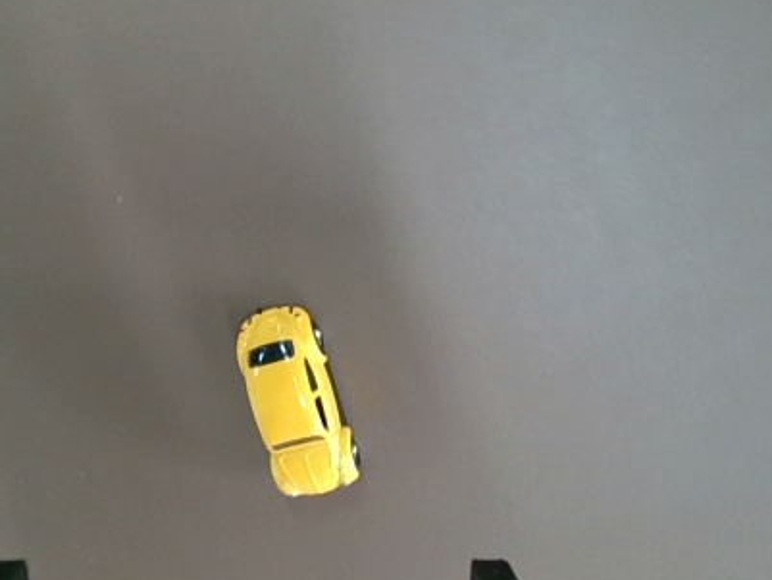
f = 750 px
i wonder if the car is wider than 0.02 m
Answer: yes
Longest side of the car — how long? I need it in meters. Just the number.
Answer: 0.106
